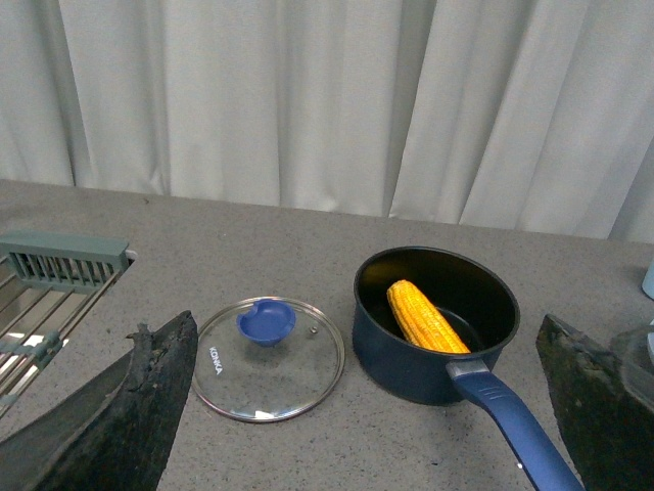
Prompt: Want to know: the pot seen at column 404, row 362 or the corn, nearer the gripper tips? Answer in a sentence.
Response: Weighing the pot against the corn, the one closer to the hand is the pot.

